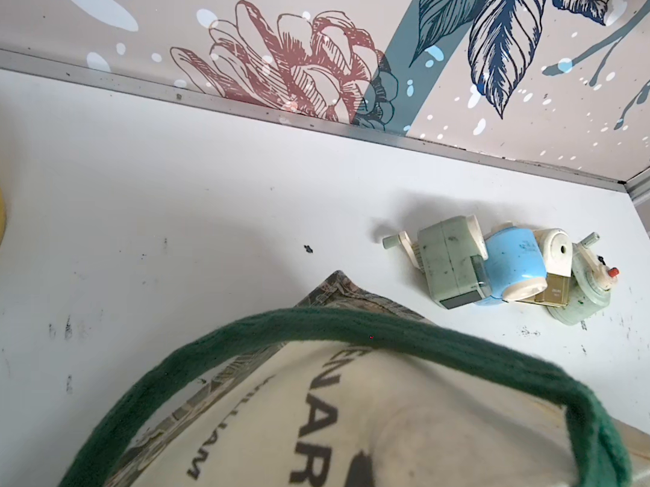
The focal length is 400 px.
**Question:** How far into the scene is the spot at x=437, y=38, counting from the camera?
(a) 93 cm
(b) 45 cm
**Answer:** (b) 45 cm

**Question:** Determine the distance from the spot at x=437, y=38 to the spot at x=388, y=229.
(a) 38 cm
(b) 21 cm
**Answer:** (b) 21 cm

**Question:** What is the distance between the camera and the spot at x=541, y=9?
(a) 44 cm
(b) 23 cm
(c) 81 cm
(d) 13 cm
**Answer:** (a) 44 cm

**Question:** Tell me how far into the scene the spot at x=559, y=41 sits, measured from the camera.
(a) 47 cm
(b) 89 cm
**Answer:** (a) 47 cm

**Question:** Report the depth value at the spot at x=359, y=22.
(a) 26 cm
(b) 43 cm
**Answer:** (b) 43 cm

**Question:** What's the range from the camera to the spot at x=388, y=229?
(a) 71 cm
(b) 47 cm
**Answer:** (b) 47 cm

**Question:** From where this photo was taken, how far away is the spot at x=181, y=18?
(a) 41 cm
(b) 20 cm
**Answer:** (a) 41 cm

**Question:** i need the depth for the spot at x=471, y=220
(a) 41 cm
(b) 20 cm
(c) 10 cm
(d) 85 cm
**Answer:** (a) 41 cm

